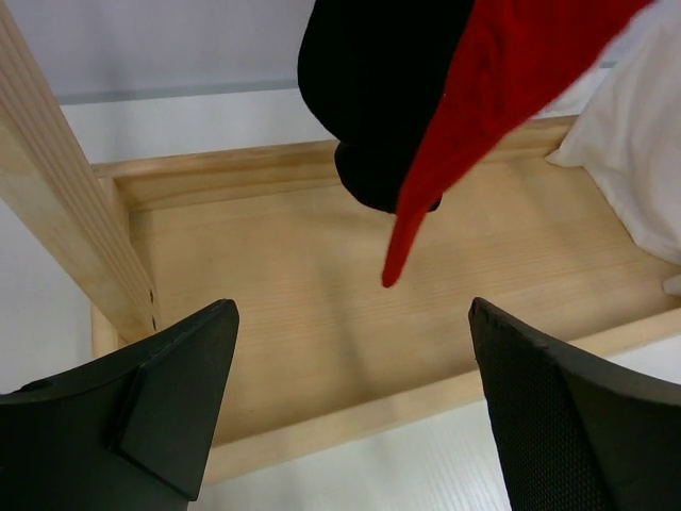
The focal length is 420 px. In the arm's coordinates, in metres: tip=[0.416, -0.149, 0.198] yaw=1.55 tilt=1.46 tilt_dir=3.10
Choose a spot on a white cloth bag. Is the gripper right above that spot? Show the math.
White cloth bag: pixel (625, 137)
Spot straight below the gripper: (311, 418)
Gap right in the picture ~ 0.278 m
Gap up in the picture ~ 0.245 m
Picture right, in the arm's axes = (cos(yaw), sin(yaw)) = (cos(1.55), sin(1.55)) = (0.021, 1.000)
Picture up, in the arm's axes = (-sin(yaw), cos(yaw)) = (-1.000, 0.021)
Move = gap right * picture right + gap up * picture up = 0.278 * (0.021, 1.000) + 0.245 * (-1.000, 0.021) = (-0.239, 0.283) m
Target = tip + move = (0.416, -0.149) + (-0.239, 0.283) = (0.177, 0.134) m
Distance to move = sqrt((-0.239)**2 + 0.283**2) = 0.370 m
Lined up (within 0.02 m)? 0.370 >= 0.02, so no
